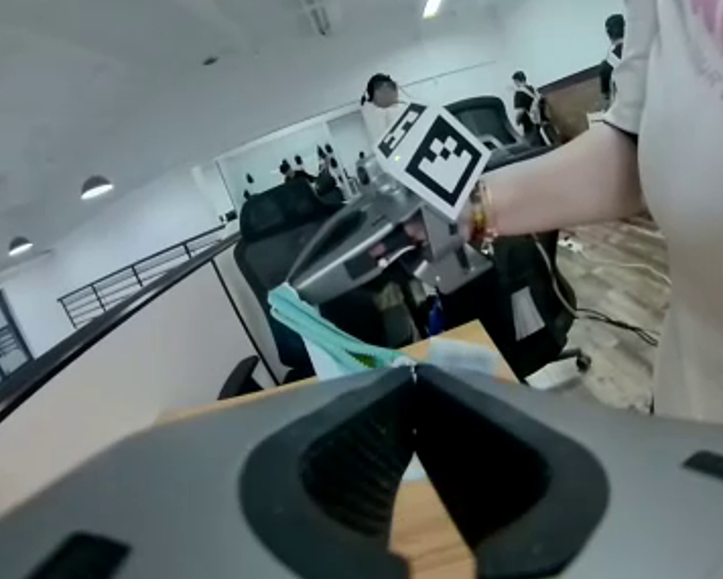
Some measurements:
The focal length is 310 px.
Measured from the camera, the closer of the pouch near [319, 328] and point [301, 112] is the pouch near [319, 328].
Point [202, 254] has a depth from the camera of 4 feet.
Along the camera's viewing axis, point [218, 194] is 14 feet out.
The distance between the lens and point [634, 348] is 3 feet.
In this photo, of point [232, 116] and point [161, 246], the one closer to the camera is point [232, 116].
